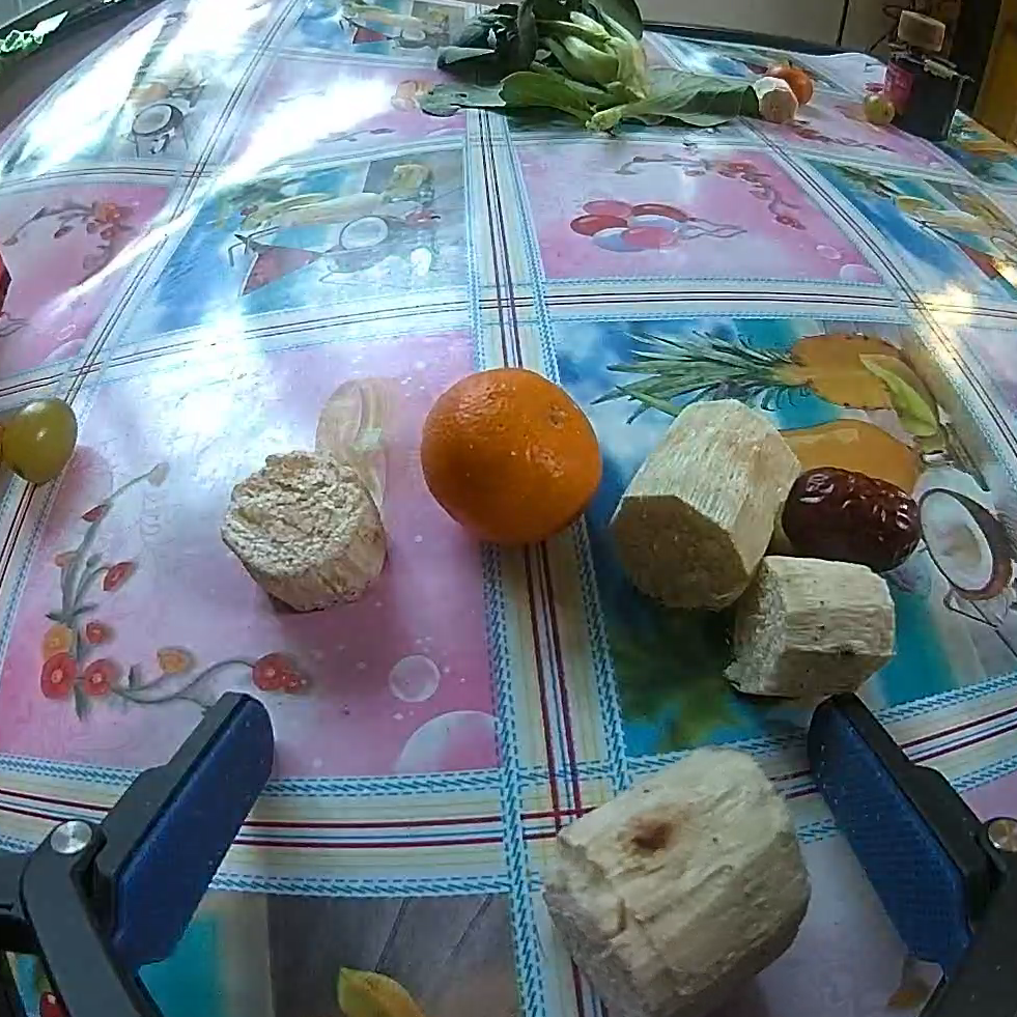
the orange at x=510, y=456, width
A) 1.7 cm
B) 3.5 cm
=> B) 3.5 cm
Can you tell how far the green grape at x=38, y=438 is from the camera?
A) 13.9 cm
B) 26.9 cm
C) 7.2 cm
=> A) 13.9 cm
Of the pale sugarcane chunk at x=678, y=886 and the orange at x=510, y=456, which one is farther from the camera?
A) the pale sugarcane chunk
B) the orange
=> B) the orange
